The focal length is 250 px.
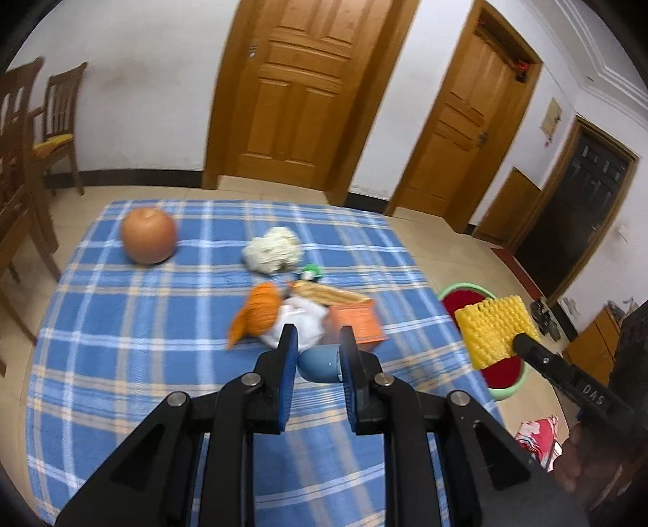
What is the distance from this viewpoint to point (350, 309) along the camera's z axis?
0.24 metres

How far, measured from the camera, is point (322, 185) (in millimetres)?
1838

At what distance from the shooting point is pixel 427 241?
179.6 cm

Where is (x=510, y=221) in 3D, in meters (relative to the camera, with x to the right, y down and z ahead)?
(2.148, -0.537, 2.194)

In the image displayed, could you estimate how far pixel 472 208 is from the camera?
1992 millimetres

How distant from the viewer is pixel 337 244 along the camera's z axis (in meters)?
0.39

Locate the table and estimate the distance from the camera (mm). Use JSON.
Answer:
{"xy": [122, 365], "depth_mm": 163}

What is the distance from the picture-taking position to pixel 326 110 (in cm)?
144.4

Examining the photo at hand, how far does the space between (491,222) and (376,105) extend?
5.960 ft

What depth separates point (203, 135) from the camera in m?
1.21

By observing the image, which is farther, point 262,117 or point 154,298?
point 262,117

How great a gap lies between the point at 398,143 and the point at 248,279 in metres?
1.59

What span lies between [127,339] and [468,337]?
12.22 inches

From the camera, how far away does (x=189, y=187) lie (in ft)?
4.63

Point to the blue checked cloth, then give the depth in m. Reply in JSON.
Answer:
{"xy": [122, 324], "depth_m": 0.191}

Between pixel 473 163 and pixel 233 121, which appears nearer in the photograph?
pixel 233 121

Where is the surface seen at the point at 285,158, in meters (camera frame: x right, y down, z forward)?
(-0.252, -0.787, 1.649)

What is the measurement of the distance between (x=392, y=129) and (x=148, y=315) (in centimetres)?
165.1

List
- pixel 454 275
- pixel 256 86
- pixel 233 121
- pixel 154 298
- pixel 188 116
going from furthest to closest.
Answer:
pixel 454 275
pixel 233 121
pixel 256 86
pixel 188 116
pixel 154 298
